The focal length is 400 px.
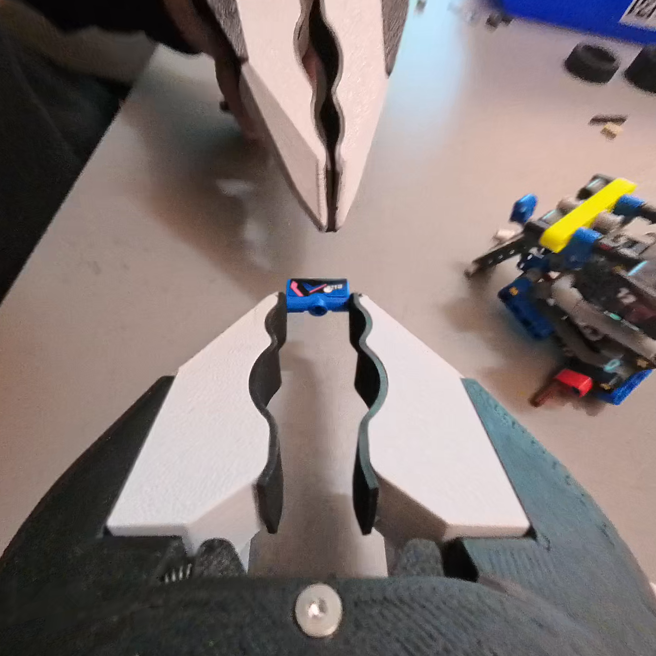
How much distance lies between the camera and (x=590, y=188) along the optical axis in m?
0.18

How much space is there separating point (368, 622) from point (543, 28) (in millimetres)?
538

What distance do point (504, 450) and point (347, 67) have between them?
152mm

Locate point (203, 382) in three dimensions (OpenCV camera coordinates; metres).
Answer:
(-0.029, 0.013, 0.091)

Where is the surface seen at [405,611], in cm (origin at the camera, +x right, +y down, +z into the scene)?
(1.0, 3.5, 4.9)

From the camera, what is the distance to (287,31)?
0.15 meters

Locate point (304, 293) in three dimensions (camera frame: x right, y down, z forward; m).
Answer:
(-0.009, -0.013, 0.149)

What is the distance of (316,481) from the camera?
0.16 meters

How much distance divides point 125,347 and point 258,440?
12.5cm

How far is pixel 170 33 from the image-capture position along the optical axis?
242mm

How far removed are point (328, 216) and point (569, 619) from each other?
0.461 ft

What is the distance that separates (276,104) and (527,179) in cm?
20.6

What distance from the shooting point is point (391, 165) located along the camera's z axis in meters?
0.27

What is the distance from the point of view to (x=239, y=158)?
24.8 cm

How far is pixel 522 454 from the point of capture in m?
0.07

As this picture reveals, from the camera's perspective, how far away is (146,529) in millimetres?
61

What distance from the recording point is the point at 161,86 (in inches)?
10.76
